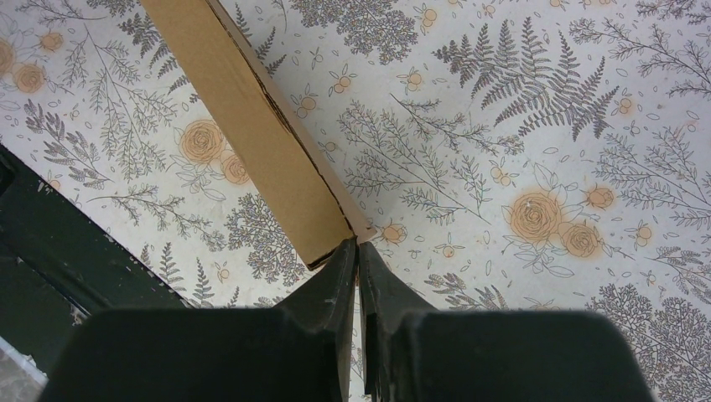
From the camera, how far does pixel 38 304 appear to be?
0.306m

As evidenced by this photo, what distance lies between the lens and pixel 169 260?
12.14 inches

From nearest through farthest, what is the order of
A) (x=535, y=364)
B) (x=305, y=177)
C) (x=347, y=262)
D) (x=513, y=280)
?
1. (x=535, y=364)
2. (x=347, y=262)
3. (x=305, y=177)
4. (x=513, y=280)

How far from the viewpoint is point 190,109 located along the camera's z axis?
0.319 m

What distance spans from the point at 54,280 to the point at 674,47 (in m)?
0.568

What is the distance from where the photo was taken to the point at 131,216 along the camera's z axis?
313 mm

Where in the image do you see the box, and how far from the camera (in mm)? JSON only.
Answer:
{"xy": [251, 126], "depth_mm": 177}

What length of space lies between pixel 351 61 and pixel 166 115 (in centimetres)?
17.1

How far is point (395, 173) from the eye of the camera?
30.7 centimetres

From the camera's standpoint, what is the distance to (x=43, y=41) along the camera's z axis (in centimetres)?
33.1

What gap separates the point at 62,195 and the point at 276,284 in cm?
20.8

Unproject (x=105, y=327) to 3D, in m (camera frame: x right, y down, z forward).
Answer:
(-0.023, 0.011, 0.033)

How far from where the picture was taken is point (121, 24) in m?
0.329

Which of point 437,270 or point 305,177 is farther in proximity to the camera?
point 437,270

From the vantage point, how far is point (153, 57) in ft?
1.066

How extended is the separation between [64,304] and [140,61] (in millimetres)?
222

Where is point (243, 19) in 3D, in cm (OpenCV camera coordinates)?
(-10.4, -16.7, 32.4)

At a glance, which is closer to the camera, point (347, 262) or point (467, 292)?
point (347, 262)
